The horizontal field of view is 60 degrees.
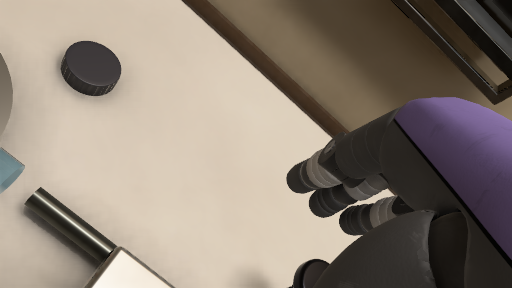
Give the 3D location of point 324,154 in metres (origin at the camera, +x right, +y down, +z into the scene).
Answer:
(0.026, 0.004, 0.170)

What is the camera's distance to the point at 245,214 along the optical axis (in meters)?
0.458

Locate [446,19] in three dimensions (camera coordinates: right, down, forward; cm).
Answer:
(63.9, -41.8, 148.2)

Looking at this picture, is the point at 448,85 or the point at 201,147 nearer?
the point at 201,147

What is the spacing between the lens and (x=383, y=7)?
1.539m

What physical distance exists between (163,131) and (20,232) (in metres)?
0.164

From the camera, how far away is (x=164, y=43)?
1.662 feet

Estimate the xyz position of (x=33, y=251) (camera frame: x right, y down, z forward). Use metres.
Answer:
(-0.167, 0.080, 0.331)

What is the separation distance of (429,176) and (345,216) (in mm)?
118

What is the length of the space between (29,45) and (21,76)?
3.7cm

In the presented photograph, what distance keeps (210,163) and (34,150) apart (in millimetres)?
168

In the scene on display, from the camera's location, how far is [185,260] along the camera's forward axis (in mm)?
397

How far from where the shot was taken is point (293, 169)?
19.9 cm

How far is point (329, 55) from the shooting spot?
5.695 ft

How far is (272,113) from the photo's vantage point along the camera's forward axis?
556 mm

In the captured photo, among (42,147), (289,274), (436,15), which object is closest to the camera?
(42,147)

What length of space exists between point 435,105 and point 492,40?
3.979ft

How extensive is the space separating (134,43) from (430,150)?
0.434m

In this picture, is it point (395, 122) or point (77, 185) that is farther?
point (77, 185)

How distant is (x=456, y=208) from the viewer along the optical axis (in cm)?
8.3

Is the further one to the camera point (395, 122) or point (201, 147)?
point (201, 147)

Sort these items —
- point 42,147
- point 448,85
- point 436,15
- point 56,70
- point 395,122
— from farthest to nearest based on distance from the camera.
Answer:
point 448,85 > point 436,15 > point 56,70 > point 42,147 > point 395,122

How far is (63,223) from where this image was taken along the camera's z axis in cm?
33.1
